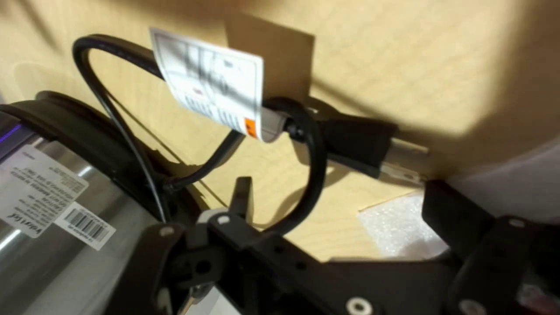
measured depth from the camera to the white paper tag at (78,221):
25 centimetres
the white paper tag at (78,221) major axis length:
4 centimetres
